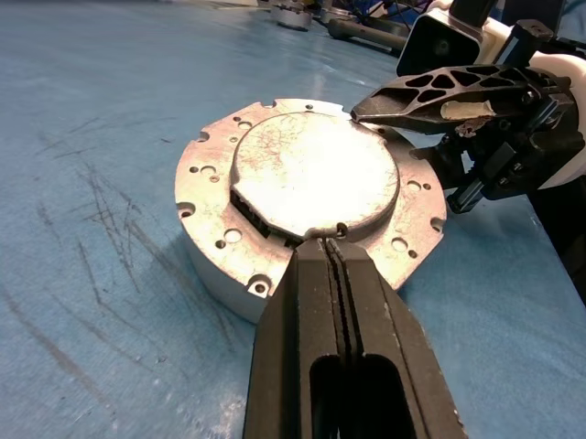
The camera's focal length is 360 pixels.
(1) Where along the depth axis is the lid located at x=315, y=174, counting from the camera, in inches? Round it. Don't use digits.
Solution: Five inches
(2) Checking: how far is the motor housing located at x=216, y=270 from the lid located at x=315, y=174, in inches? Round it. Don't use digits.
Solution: Two inches
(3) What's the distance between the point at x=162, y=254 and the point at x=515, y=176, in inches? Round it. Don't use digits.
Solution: Six inches
